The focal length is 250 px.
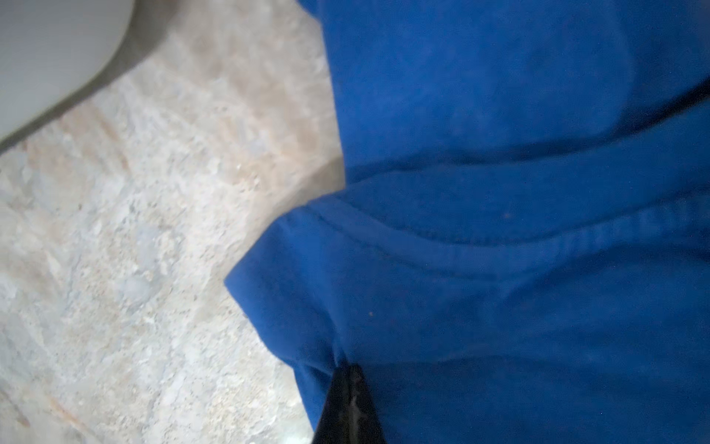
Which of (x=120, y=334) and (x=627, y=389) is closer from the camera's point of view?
(x=627, y=389)

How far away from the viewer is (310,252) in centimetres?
9.3

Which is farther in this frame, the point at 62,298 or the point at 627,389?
the point at 62,298

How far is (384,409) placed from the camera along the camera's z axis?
0.312 ft

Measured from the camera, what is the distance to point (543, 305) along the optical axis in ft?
0.26

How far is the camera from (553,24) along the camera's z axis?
2.56 inches

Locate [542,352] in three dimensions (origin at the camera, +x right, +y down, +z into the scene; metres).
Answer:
(0.068, 0.036, 0.084)

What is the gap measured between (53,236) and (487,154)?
0.644 feet

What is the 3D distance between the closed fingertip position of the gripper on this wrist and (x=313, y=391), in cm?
1.8

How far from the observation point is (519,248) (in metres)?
0.08

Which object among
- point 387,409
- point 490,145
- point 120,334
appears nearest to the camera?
point 490,145

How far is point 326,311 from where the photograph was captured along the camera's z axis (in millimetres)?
97

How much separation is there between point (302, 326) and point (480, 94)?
0.314 feet

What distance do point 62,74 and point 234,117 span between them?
0.05 metres

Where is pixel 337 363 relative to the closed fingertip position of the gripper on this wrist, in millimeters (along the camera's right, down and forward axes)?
(-1, -4, 4)

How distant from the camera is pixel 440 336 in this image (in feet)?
0.29

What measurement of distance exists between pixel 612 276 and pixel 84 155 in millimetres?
202

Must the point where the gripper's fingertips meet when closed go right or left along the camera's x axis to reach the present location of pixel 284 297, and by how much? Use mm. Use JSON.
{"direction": "left", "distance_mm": 22}

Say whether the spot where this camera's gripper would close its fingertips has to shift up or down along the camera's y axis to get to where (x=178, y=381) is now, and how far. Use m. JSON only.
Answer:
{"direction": "down", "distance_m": 0.020}

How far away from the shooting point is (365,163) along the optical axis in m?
0.09

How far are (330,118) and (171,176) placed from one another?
0.07 meters

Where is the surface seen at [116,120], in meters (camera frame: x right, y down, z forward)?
(-0.093, -0.045, 0.102)

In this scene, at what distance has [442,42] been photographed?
0.07 m

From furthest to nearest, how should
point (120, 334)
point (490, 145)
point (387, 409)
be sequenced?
point (120, 334), point (387, 409), point (490, 145)

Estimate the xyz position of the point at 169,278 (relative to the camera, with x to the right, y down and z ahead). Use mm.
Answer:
(-80, 18, 116)

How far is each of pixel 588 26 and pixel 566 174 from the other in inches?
1.36
